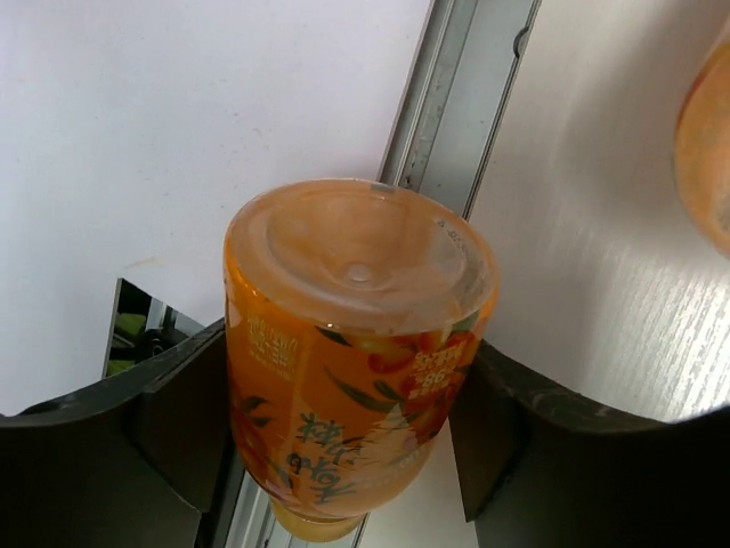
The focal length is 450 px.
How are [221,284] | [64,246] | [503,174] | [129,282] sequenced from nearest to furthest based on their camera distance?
[503,174] < [221,284] < [129,282] < [64,246]

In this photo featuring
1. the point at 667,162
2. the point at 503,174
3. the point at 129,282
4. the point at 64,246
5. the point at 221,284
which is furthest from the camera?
the point at 64,246

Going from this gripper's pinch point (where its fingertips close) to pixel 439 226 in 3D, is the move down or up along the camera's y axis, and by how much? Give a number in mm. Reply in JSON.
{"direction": "up", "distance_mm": 29}

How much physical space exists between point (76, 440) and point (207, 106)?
0.539 ft

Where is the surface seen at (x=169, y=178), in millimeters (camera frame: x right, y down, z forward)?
(-85, -45, 203)

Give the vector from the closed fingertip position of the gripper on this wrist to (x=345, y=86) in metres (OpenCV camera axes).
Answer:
(0.001, -0.086, 0.011)

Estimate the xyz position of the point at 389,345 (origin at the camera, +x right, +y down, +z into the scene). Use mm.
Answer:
(6, 12, 79)

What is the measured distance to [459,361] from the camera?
9.0 cm

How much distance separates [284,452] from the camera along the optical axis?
0.337ft

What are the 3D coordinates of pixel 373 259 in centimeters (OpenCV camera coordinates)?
(0.4, -0.4, 9.7)

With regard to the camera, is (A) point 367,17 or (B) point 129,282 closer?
(A) point 367,17

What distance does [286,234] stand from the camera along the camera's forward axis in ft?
0.316

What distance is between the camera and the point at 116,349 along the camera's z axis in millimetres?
226

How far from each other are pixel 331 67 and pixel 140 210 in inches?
4.55

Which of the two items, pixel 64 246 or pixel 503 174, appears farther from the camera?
pixel 64 246

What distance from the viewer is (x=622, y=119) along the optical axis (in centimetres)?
12.5

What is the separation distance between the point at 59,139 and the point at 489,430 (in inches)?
10.46

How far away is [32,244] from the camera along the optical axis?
0.851 ft

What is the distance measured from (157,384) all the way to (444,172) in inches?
4.32

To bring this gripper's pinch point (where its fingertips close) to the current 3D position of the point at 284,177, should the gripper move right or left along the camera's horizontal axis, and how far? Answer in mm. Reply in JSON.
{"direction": "left", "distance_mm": 23}

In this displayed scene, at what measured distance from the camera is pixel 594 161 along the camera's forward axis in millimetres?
128

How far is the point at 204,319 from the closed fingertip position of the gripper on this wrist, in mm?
76

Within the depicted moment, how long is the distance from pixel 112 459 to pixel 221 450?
2.33 inches

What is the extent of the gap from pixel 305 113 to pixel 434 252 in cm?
9.6

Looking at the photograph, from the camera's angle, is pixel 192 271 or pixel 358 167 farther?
pixel 192 271

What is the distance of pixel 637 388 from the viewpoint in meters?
0.125

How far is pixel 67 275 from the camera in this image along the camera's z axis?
0.244 m
